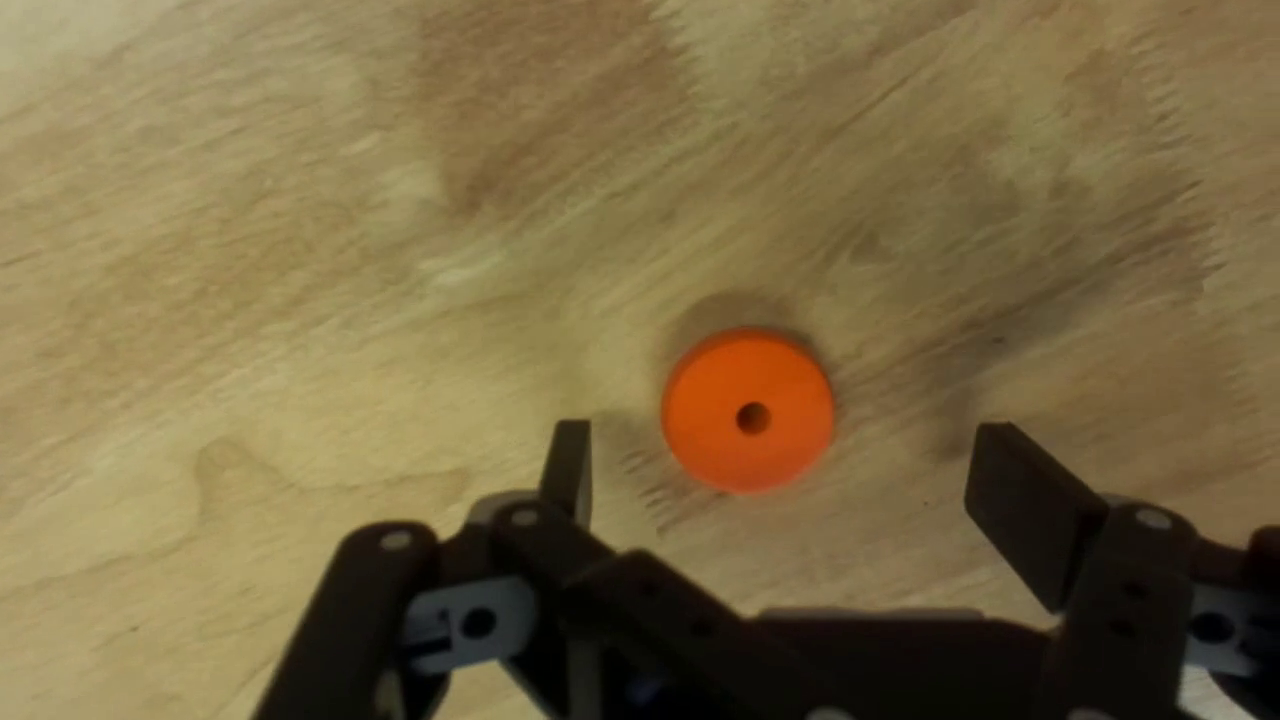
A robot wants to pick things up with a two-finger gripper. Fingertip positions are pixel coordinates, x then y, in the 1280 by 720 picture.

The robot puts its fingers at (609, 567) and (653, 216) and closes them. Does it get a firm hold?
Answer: No

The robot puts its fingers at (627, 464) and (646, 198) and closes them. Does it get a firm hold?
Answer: No

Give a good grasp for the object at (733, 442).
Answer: [[619, 446], [874, 366]]

